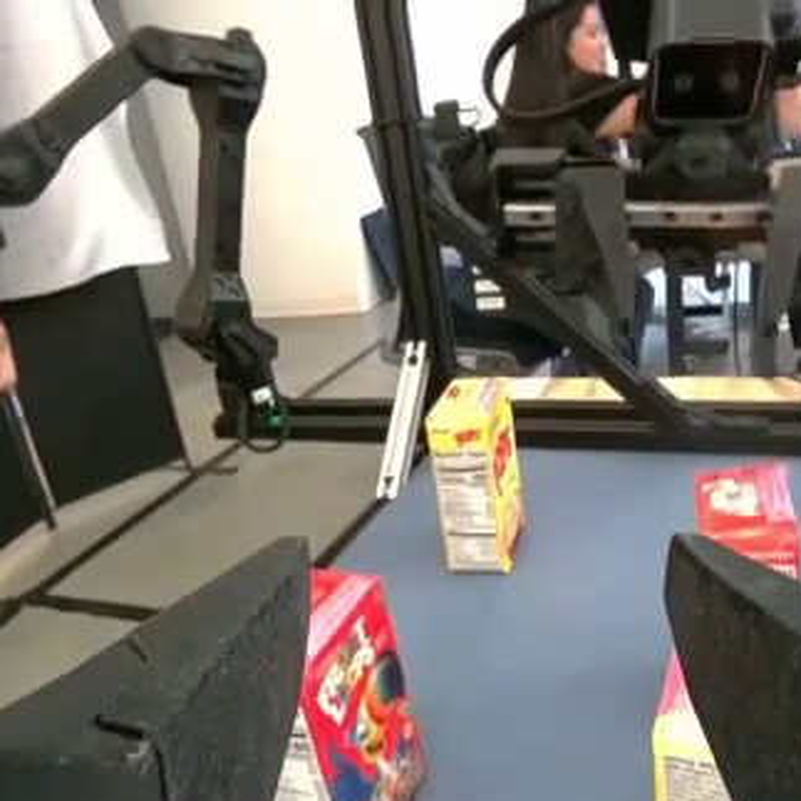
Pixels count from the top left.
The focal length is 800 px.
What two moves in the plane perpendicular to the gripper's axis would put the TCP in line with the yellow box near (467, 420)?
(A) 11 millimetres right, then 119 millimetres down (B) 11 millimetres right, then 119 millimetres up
A

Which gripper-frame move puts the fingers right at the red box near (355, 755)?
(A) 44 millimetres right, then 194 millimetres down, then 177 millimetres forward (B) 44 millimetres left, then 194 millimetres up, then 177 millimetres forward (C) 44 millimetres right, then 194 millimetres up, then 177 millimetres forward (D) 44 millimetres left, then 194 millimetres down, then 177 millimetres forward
D

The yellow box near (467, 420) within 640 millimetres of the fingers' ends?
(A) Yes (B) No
A

